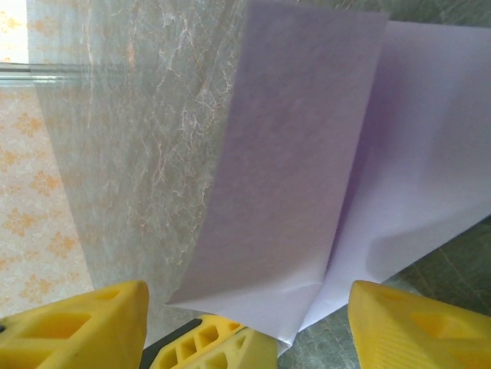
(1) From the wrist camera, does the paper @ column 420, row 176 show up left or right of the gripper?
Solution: Right
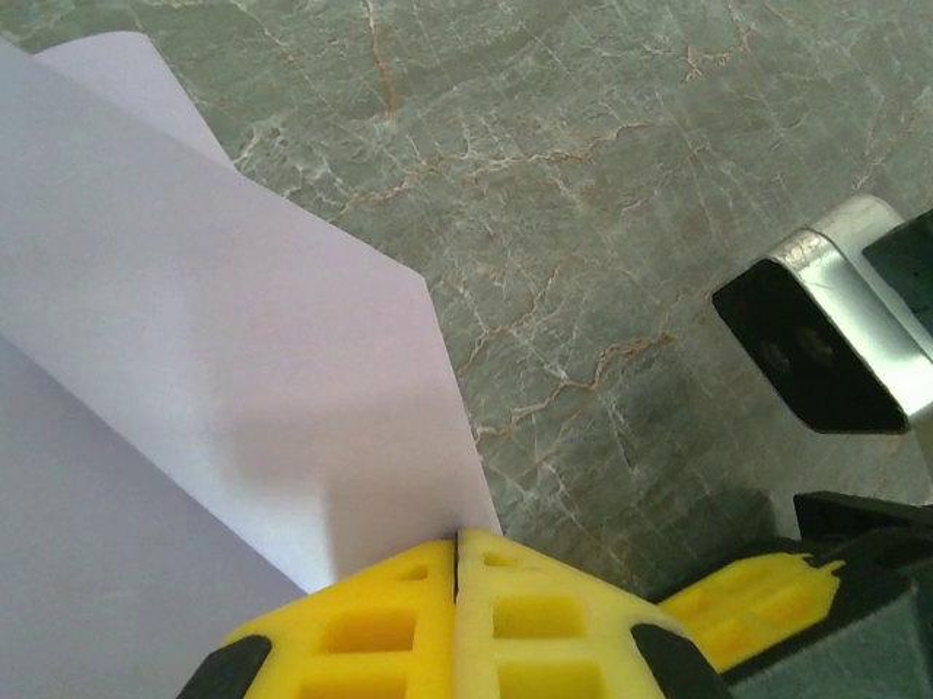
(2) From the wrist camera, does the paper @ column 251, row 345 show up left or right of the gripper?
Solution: Left
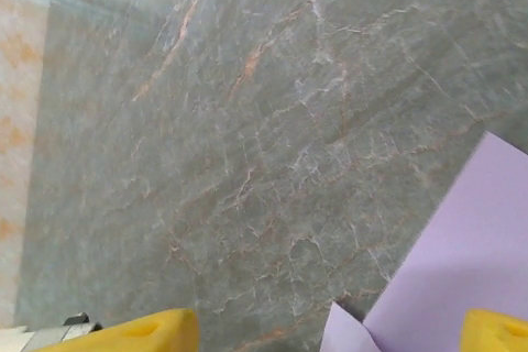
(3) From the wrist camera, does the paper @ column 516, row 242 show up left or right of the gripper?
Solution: Right
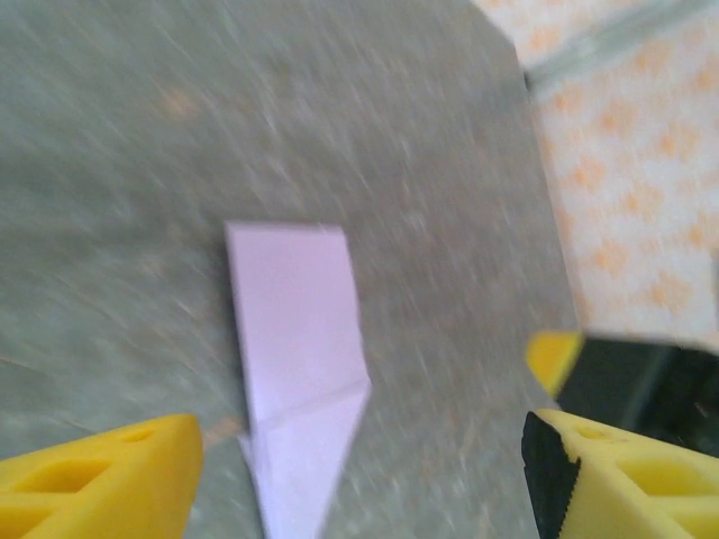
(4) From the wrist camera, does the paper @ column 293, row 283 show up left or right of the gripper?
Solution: Left
